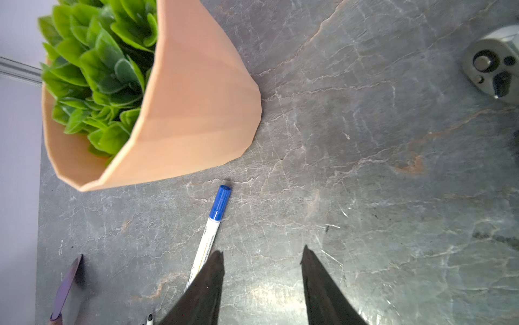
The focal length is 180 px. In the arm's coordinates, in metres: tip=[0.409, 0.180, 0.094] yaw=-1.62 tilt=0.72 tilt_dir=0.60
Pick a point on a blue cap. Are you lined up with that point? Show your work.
Blue cap: pixel (224, 191)
Spot straight below the gripper: (302, 223)
Offset right in the image: about -0.078 m
Offset up in the image: about 0.025 m
Image right, in the arm's axes = (cos(yaw), sin(yaw)) = (cos(-1.62), sin(-1.62)) = (-0.049, -0.999)
Image up, in the arm's axes = (-sin(yaw), cos(yaw)) = (0.999, -0.049)
Move = offset right * image right + offset up * image up = -0.078 * (-0.049, -0.999) + 0.025 * (0.999, -0.049) = (0.029, 0.077) m
Target = tip + move = (0.409, 0.180) + (0.029, 0.077) = (0.438, 0.257) m
Length of the move = sqrt(0.029^2 + 0.077^2) = 0.082 m
Lined up (within 0.02 m)? 0.082 >= 0.02, so no
